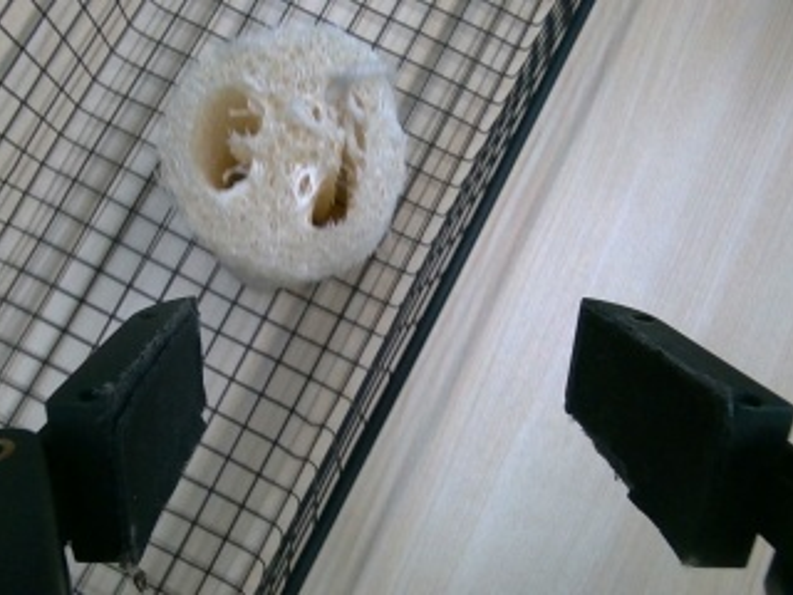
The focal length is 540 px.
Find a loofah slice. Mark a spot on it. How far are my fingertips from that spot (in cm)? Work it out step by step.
Where the fingertips would meet: at (385, 333), depth ~ 11.4 cm
Loofah slice: at (281, 149), depth ~ 13.0 cm
Forward = object depth - fingertip depth = 13.0 - 11.4 = 1.6 cm
Right of the fingertips ~ -2.4 cm
Down from the fingertips ~ -4.3 cm
Straight-line distance = sqrt(forward**2 + right**2 + down**2) = sqrt(1.6**2 + (-2.4)**2 + (-4.3)**2) = 5.2 cm
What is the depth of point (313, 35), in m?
0.126
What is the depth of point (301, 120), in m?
0.127
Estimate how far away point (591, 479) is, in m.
0.202
